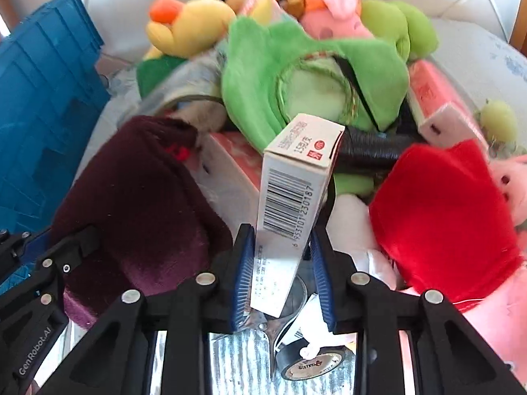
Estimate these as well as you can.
Input: How far away does the cloth at pixel x=151, y=244 sit from the point where this was shot (millimetres)? Roughly is fine.
Output: ~135 millimeters.
Input: How far away does the white toothpaste box at pixel x=299, y=158 sit from the point where this was shot (millimetres)? Roughly is fine.
Output: ~82 millimeters.
Input: For my lab report, what is the width of the white toothpaste box at pixel x=299, y=158 (millimetres)? Roughly is fine.
Output: ~23 millimeters.
